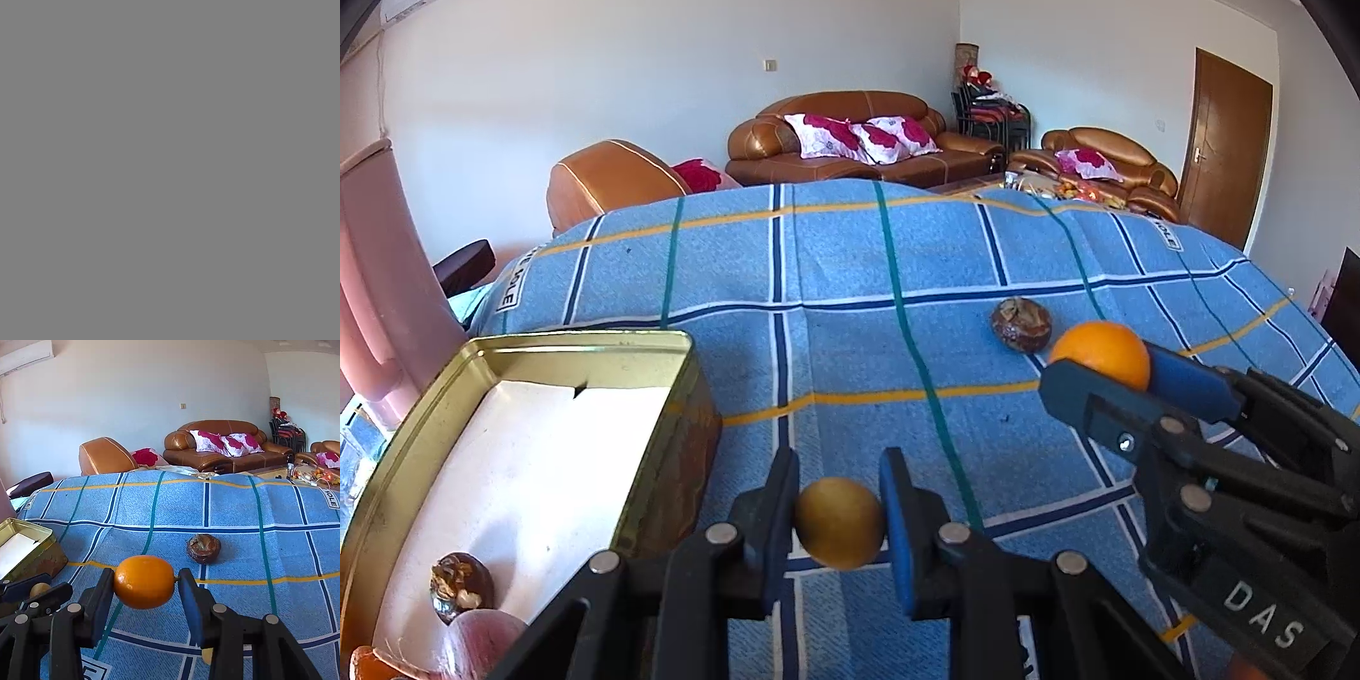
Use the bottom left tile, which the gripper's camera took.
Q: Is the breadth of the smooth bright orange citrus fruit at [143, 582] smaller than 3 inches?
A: yes
